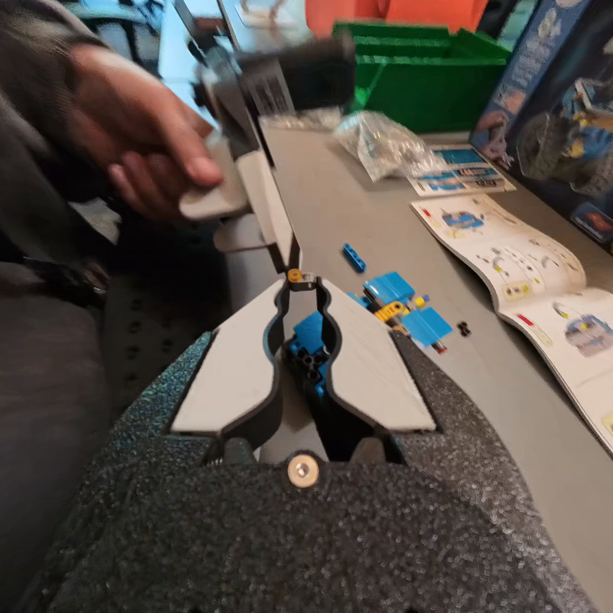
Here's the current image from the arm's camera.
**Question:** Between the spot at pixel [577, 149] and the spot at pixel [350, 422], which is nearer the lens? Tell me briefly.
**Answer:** The nearer one is the spot at pixel [350, 422].

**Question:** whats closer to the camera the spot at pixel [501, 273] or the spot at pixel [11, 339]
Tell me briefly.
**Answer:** The spot at pixel [11, 339] sits closer.

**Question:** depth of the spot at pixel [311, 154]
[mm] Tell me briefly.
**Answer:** Maybe 400 mm.

